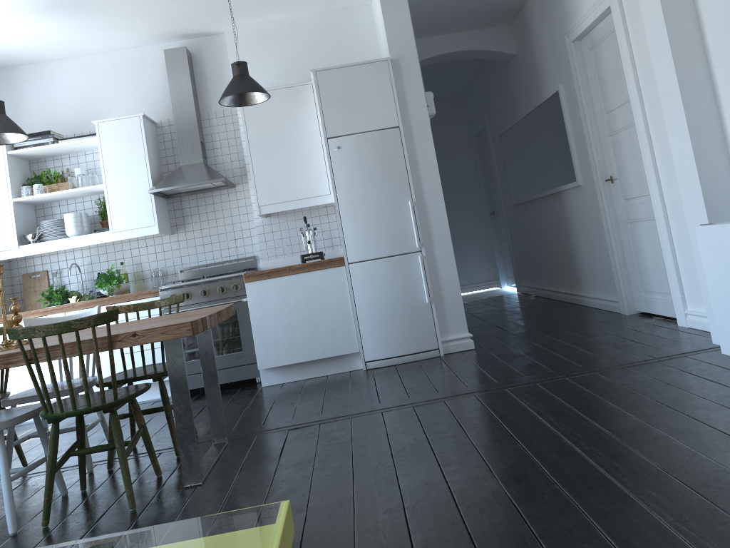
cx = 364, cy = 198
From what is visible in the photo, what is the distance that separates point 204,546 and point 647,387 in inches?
230

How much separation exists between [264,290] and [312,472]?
2256 mm

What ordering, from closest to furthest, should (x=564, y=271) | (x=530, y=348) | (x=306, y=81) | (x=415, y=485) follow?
(x=415, y=485), (x=530, y=348), (x=306, y=81), (x=564, y=271)

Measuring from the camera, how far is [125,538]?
5.75 m

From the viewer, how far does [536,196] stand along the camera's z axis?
7035mm

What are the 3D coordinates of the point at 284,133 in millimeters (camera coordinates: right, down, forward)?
(-670, -545, 5245)

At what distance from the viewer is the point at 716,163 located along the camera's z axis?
3.56 m

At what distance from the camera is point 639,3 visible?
4.25m

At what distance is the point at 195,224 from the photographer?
5.68 metres

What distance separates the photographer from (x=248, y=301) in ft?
15.8

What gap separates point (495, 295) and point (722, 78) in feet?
18.6

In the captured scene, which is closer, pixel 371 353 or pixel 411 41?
pixel 371 353

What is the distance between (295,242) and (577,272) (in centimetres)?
284

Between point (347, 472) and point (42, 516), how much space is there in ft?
4.13

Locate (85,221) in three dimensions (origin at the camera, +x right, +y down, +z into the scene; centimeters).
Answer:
(-244, 20, 548)

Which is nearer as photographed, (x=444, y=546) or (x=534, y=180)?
(x=444, y=546)

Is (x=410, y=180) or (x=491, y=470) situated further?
(x=410, y=180)

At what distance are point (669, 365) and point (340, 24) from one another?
3900 millimetres

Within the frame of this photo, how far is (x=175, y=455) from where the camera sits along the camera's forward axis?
10.8 ft

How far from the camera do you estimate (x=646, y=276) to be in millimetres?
4911

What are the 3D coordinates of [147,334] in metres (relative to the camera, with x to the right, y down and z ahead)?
(-0.92, 0.57, 2.67)

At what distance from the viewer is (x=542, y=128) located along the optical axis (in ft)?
21.3

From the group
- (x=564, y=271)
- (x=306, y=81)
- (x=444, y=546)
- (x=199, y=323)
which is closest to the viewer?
(x=444, y=546)
